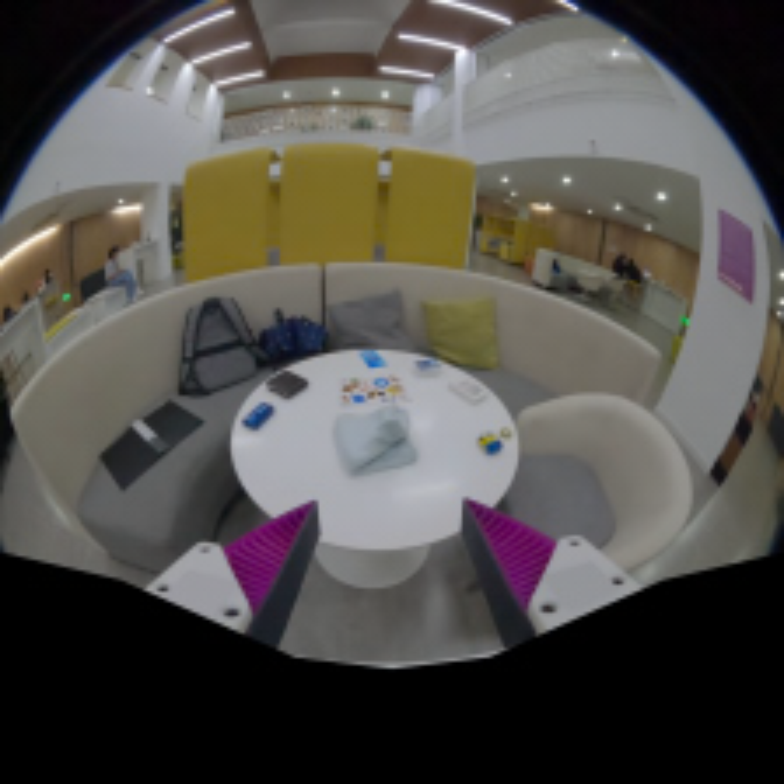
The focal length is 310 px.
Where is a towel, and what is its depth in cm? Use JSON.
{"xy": [372, 442], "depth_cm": 74.8}
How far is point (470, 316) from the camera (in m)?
1.616
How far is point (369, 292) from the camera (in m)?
1.705
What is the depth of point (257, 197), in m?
1.353
